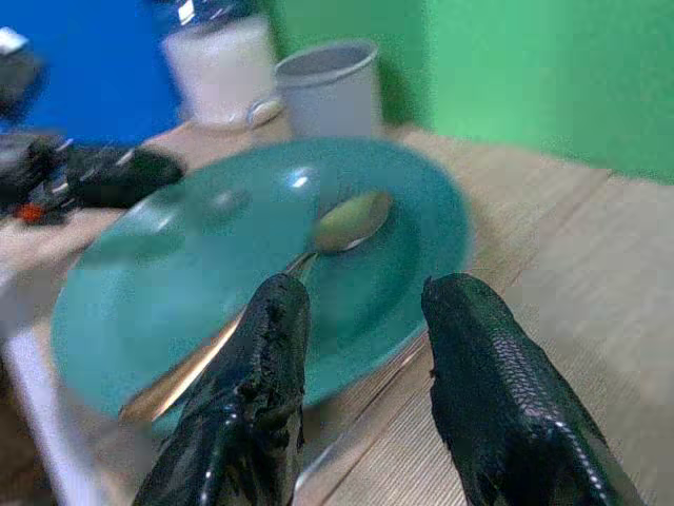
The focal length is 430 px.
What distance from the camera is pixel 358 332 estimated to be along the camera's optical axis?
0.202 m

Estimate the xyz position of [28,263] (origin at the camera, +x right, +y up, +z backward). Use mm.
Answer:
(-236, -10, -327)

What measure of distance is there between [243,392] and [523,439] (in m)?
0.040

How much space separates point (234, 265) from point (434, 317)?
18.5 cm

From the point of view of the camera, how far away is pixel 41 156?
0.266 m

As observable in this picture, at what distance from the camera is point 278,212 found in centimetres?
29.3

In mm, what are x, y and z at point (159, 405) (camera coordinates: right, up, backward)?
(-73, -63, -175)

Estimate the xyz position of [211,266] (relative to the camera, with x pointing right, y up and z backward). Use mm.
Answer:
(-78, -10, -263)

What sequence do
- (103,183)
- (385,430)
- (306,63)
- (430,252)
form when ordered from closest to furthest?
(385,430)
(430,252)
(103,183)
(306,63)

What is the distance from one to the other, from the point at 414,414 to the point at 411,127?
268 mm

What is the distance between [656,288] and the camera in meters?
0.201

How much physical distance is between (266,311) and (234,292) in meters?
0.166

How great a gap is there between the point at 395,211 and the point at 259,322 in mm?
183

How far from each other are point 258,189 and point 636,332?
0.241 metres

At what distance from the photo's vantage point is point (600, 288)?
0.679 feet

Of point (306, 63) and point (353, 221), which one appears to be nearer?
point (353, 221)

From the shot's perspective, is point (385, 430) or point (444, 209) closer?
point (385, 430)

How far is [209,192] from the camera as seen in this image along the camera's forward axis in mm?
311

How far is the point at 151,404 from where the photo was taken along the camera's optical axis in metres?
0.175

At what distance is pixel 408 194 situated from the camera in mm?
251

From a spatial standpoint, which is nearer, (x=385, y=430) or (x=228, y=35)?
(x=385, y=430)

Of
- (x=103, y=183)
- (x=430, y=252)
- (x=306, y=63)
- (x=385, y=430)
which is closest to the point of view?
(x=385, y=430)

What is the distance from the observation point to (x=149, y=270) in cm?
26.7
